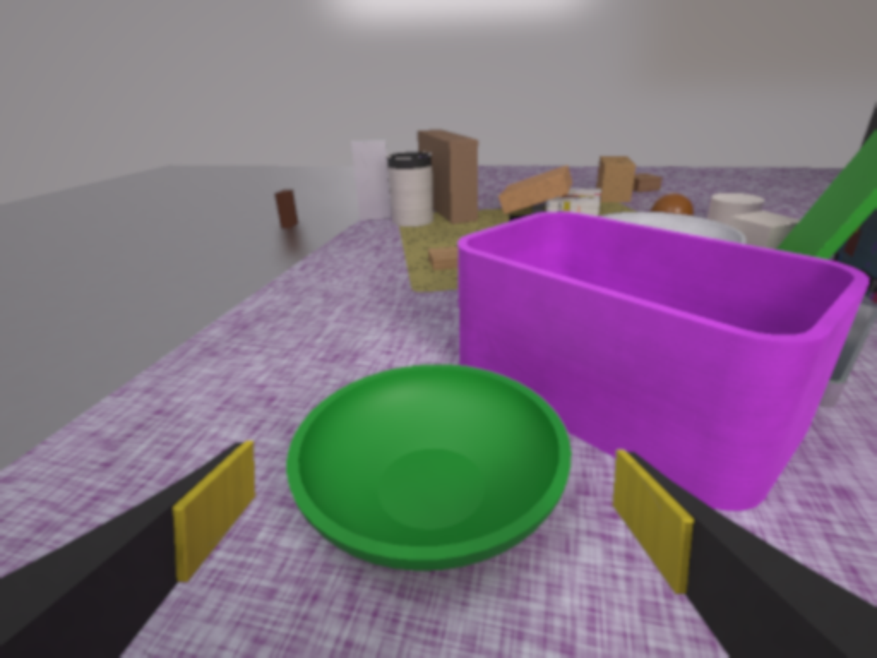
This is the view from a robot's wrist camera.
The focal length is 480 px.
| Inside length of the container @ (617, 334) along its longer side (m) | 0.161 m |
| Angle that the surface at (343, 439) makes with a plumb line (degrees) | 50 degrees |
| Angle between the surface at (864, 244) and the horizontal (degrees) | 90 degrees |
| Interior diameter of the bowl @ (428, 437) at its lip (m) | 0.104 m |
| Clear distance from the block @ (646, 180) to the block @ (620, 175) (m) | 0.010 m |
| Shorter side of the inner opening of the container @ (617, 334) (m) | 0.094 m |
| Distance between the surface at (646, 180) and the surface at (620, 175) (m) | 0.083 m |
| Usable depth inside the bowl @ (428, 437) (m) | 0.027 m |
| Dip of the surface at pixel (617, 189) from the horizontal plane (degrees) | 90 degrees |
